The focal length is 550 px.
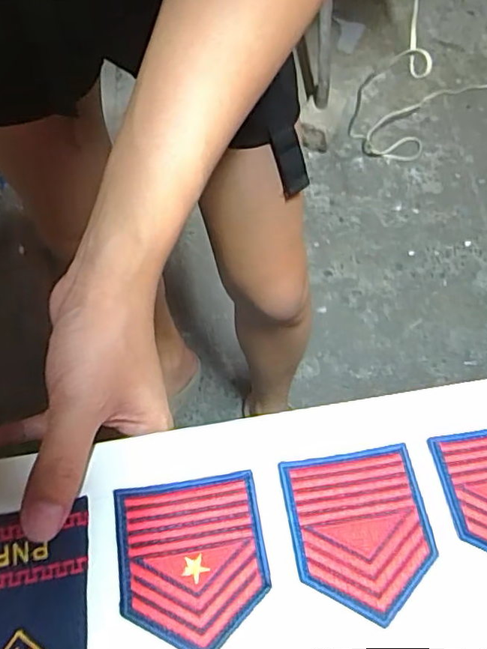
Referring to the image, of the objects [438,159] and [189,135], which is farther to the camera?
[438,159]

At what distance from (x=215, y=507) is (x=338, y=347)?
85.8 cm

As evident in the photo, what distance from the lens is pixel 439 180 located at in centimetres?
129.6

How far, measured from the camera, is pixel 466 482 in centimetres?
26.5

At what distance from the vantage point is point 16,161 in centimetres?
53.7

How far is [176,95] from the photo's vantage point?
0.27 m

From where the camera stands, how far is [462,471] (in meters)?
0.27

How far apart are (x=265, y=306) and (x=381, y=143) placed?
0.92 m

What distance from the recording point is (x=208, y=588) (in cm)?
23.9

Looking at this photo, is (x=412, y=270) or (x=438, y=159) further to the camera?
(x=438, y=159)

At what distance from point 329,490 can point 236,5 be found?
23.3 cm

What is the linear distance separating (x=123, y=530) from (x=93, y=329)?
92 millimetres

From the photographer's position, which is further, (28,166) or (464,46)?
(464,46)

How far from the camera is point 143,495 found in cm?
25.5

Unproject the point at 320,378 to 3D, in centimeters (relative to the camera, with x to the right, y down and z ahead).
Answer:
(14.7, 10.3, 105.8)

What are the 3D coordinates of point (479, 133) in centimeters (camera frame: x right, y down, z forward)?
(58.5, -47.2, 136.7)

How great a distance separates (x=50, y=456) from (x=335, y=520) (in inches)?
5.12

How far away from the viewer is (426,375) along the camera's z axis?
1072mm

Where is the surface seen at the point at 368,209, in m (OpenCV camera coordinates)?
(0.284, -0.261, 1.251)

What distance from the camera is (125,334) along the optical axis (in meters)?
0.26

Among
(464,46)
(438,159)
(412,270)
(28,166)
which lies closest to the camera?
(28,166)

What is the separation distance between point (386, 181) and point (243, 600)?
3.903 ft

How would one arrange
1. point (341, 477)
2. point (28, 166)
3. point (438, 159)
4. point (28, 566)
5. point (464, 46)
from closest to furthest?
point (28, 566) < point (341, 477) < point (28, 166) < point (438, 159) < point (464, 46)
